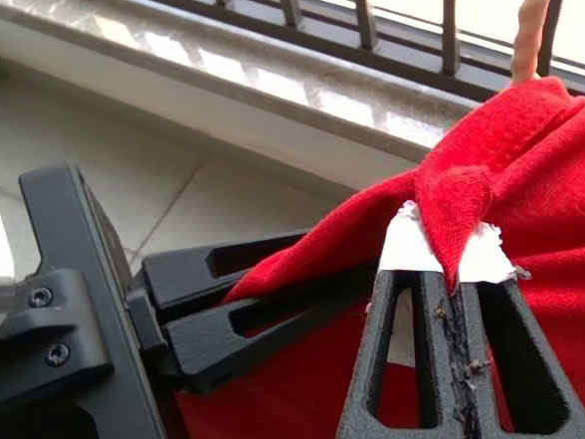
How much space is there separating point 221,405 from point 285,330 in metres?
0.033

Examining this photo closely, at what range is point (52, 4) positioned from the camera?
1.249 metres

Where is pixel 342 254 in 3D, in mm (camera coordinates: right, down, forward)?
(15, 10, 189)

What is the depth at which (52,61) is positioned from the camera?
139.7cm

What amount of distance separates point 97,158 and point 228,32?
1.509ft

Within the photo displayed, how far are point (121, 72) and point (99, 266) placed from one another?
1.157 m

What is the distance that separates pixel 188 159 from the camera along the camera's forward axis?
1352 mm

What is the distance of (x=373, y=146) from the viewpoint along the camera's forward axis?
0.977m

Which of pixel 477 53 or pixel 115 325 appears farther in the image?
pixel 477 53

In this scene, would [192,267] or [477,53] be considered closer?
[192,267]

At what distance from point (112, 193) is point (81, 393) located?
122.9 centimetres

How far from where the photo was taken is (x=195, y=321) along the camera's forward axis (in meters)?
0.188

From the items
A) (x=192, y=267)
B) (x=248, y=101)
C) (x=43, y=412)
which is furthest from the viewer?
(x=248, y=101)

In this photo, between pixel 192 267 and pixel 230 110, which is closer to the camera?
pixel 192 267

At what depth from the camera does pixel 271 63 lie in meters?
1.054

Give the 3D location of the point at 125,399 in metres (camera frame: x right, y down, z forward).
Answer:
(-0.041, 0.045, 0.164)

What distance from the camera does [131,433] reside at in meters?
0.160

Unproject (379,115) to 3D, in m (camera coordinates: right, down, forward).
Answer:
(0.131, -0.152, 0.954)

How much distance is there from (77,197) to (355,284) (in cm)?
8.5

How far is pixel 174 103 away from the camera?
126.0 centimetres

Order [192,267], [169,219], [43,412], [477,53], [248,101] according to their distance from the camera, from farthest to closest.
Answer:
[169,219]
[248,101]
[477,53]
[192,267]
[43,412]

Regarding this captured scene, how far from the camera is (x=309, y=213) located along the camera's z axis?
4.024 ft

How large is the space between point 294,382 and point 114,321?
0.057 m
